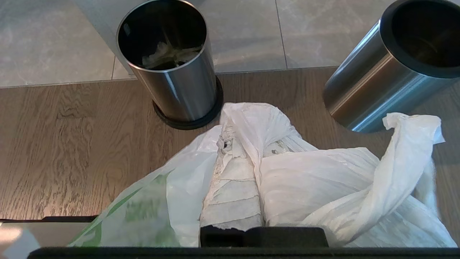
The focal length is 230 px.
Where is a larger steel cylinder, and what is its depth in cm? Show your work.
Position in the image: (387, 68)
Edge pixels: (364, 36), (435, 94)
Size in the image = √((435 − 364)² + (94 − 36)²) = 92 px
Actual size ≈ 20.2 cm
Distance from the camera = focal length × actual size / size in the image = 230 × 20.2 / 92 = 50.5 cm
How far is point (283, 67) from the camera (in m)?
0.81
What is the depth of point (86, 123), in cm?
74.6
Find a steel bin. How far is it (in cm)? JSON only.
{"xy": [173, 75], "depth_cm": 47.2}
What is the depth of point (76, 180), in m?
0.69
